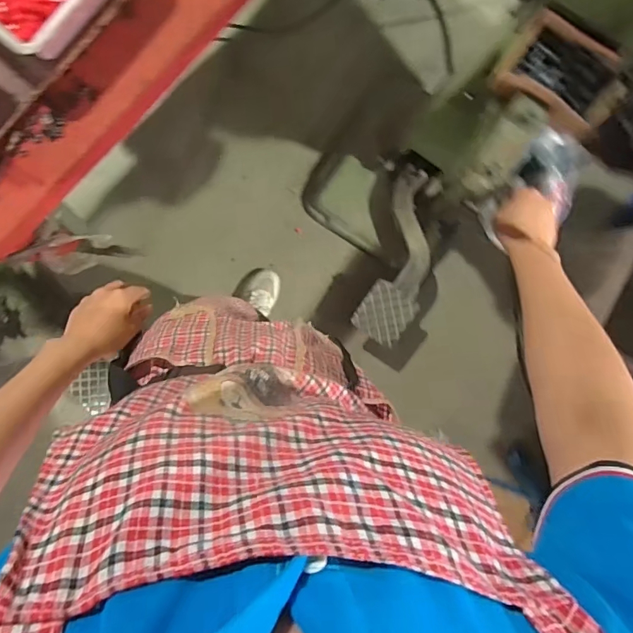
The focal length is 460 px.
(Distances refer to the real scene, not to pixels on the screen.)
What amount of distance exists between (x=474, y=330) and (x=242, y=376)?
1.202 m

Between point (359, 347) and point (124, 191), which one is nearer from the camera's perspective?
point (124, 191)

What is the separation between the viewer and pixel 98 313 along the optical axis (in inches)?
19.95

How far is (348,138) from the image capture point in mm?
1305

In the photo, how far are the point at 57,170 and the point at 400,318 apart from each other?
97.6 cm

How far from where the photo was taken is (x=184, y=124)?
1254 millimetres

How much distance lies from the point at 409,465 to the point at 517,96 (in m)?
0.553

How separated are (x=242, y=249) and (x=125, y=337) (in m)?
0.886

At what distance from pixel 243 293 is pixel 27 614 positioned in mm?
1192

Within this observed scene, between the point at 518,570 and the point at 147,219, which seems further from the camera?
the point at 147,219

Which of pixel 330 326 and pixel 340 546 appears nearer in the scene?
pixel 340 546

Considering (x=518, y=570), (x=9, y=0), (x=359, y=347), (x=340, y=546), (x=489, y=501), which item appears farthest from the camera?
(x=359, y=347)

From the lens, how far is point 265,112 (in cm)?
133.4

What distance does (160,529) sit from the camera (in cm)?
19.8

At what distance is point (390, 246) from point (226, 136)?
1.947 feet

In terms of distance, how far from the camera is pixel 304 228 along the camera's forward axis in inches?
54.58

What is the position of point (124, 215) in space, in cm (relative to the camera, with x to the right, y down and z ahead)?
(-56.1, -29.5, 124.5)

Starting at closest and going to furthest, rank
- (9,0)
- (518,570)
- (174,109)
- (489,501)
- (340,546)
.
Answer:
(340,546) < (518,570) < (489,501) < (9,0) < (174,109)

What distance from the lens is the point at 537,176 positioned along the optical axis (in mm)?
717

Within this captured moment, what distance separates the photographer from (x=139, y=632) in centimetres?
16.4

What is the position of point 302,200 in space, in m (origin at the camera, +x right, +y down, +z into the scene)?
(-0.047, -0.358, 1.370)

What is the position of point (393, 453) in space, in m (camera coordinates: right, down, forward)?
(0.039, 0.072, 0.264)

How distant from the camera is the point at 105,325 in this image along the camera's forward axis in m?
0.508
